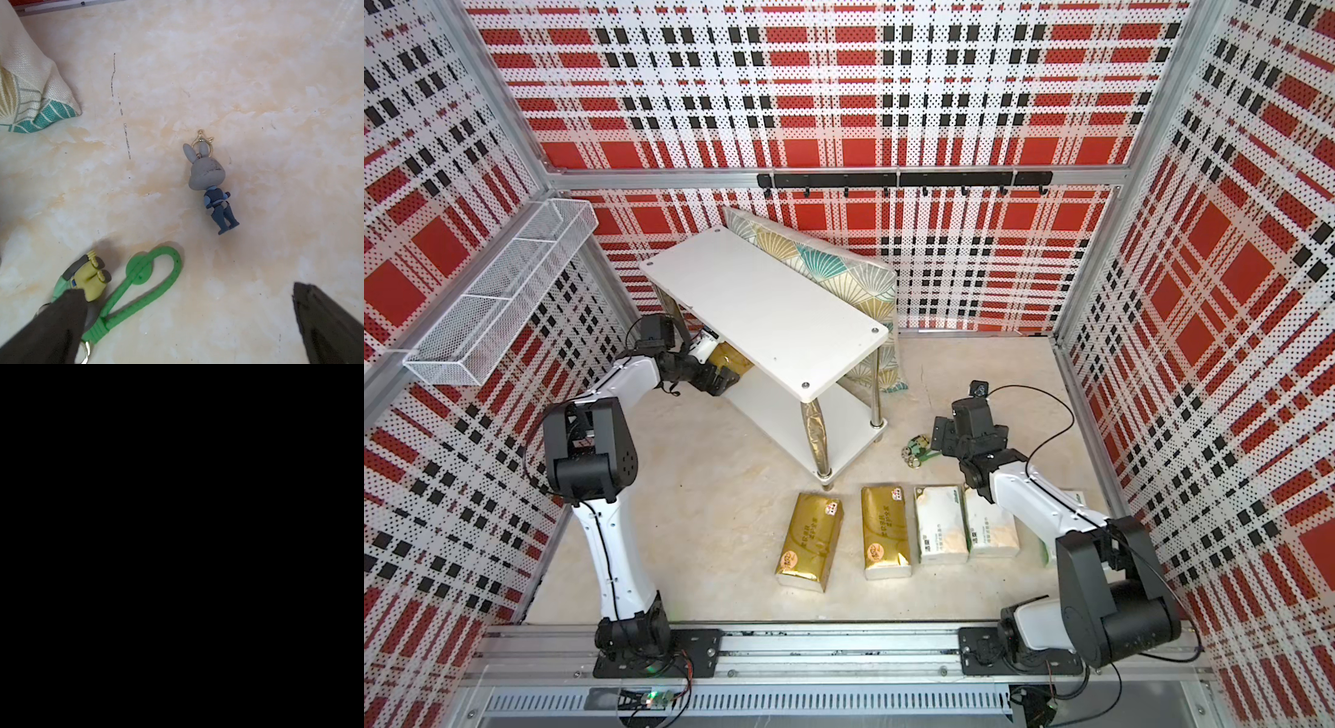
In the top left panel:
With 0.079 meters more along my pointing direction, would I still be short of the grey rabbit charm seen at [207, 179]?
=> yes
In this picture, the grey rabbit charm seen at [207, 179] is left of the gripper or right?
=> right
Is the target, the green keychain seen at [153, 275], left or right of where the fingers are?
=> left
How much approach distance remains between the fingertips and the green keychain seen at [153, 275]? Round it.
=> about 8 centimeters
